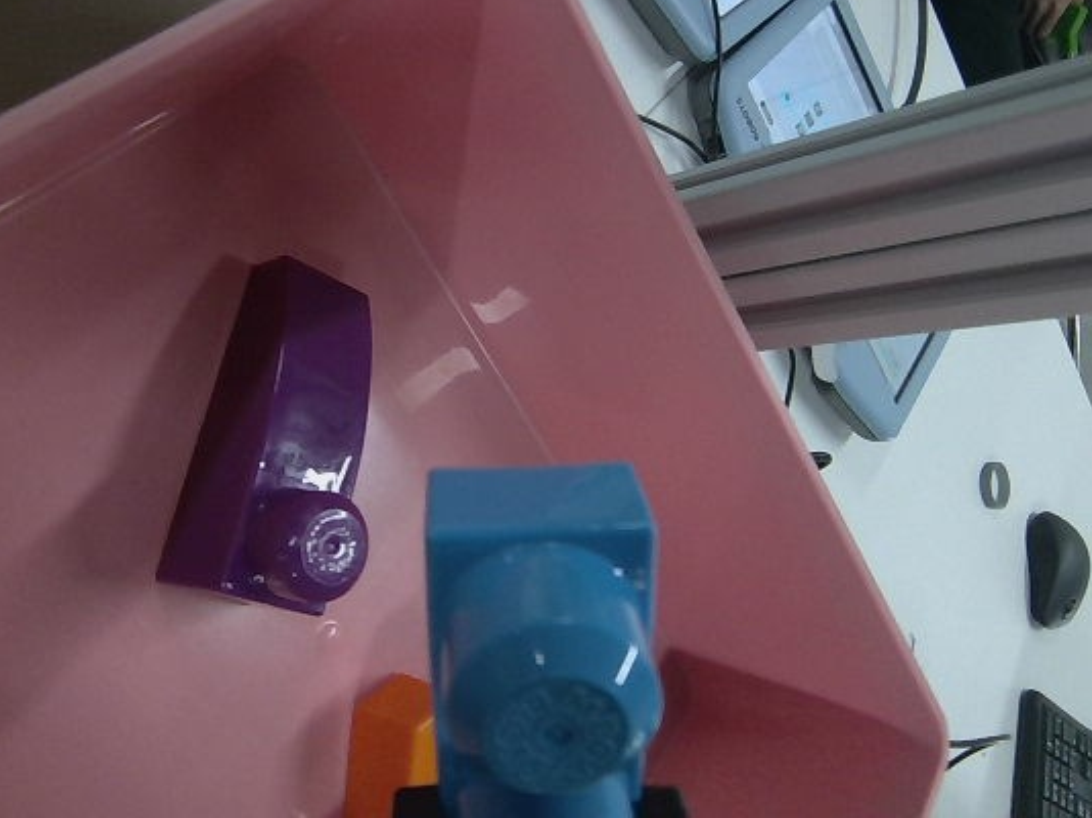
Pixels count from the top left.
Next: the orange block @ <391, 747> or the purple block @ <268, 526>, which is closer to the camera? purple block
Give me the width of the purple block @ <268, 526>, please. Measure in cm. 4.5
